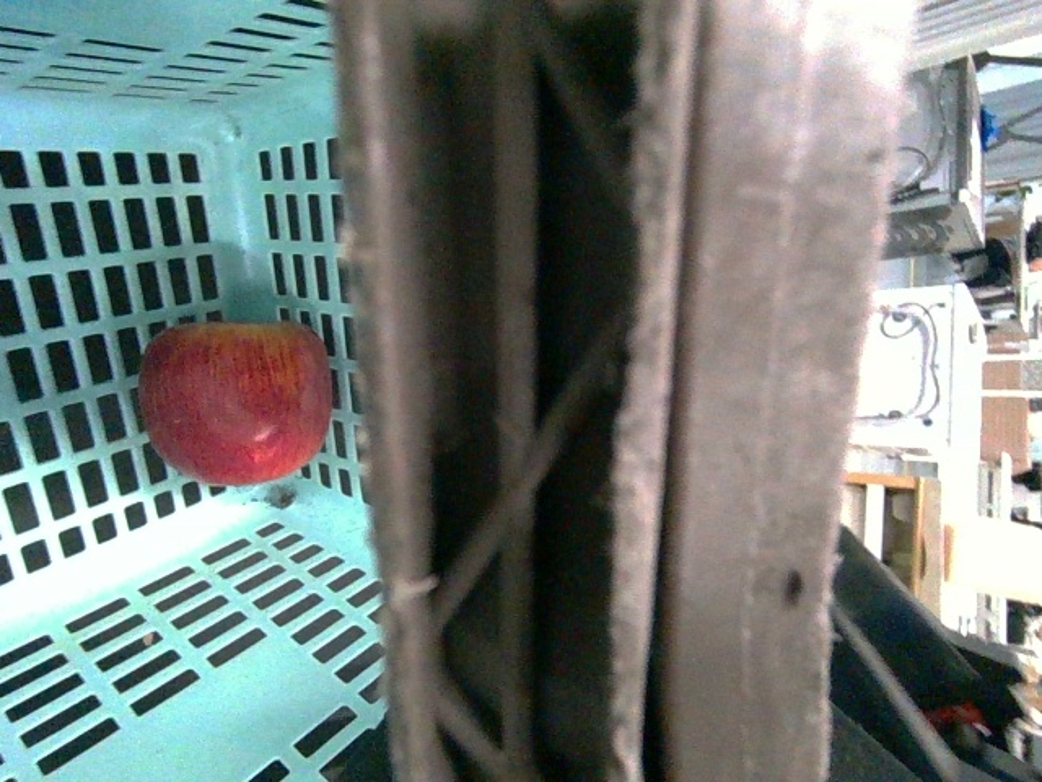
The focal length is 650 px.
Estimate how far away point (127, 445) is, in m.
0.288
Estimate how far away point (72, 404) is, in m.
0.271
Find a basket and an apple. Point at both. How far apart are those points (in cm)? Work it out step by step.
Basket: at (189, 631), depth ≈ 26.8 cm
Apple: at (236, 395), depth ≈ 26.7 cm
Difference across the image ≈ 10.0 cm
Depth difference = 26.8 - 26.7 = 0.1 cm
Distance = √(difference across the image² + depth difference²) = √(10.0² + 0.1²) = 10.0 cm
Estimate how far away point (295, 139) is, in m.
0.282
